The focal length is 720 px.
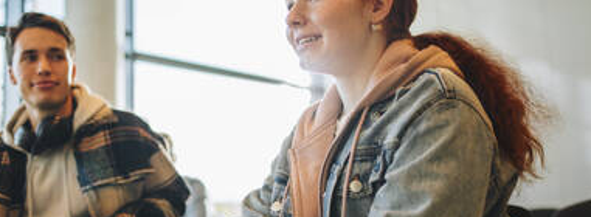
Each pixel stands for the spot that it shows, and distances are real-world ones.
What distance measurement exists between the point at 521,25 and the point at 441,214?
674 centimetres

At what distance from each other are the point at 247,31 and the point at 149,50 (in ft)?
4.27

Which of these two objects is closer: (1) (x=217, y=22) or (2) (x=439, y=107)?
(2) (x=439, y=107)

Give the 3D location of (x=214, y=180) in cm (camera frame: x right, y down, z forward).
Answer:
(-76, 68, 692)

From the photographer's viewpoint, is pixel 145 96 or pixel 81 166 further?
pixel 145 96

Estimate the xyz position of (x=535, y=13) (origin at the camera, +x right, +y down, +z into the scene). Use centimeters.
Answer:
(244, -97, 716)

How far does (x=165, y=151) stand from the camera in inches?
94.0

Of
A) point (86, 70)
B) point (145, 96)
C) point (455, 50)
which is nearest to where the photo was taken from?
point (455, 50)

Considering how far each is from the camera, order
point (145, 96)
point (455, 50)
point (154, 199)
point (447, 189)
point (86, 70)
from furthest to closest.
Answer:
1. point (145, 96)
2. point (86, 70)
3. point (154, 199)
4. point (455, 50)
5. point (447, 189)

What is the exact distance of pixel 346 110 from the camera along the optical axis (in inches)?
54.2

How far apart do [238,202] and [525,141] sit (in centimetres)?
622

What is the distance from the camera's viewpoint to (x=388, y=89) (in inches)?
46.8

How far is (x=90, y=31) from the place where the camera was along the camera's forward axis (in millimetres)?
5364

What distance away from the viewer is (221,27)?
23.7 ft

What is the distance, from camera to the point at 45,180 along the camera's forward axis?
2.26 meters

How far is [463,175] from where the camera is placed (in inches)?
38.9

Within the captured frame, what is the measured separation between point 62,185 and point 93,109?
0.25 meters

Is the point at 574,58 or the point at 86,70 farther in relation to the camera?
the point at 574,58

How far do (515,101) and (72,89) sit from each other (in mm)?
1668

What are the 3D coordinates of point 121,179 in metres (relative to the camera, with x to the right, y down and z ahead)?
(-0.51, 0.21, 2.19)

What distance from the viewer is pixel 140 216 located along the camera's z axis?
2147 millimetres

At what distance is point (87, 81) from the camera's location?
17.4 feet

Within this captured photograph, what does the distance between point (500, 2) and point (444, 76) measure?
674 centimetres
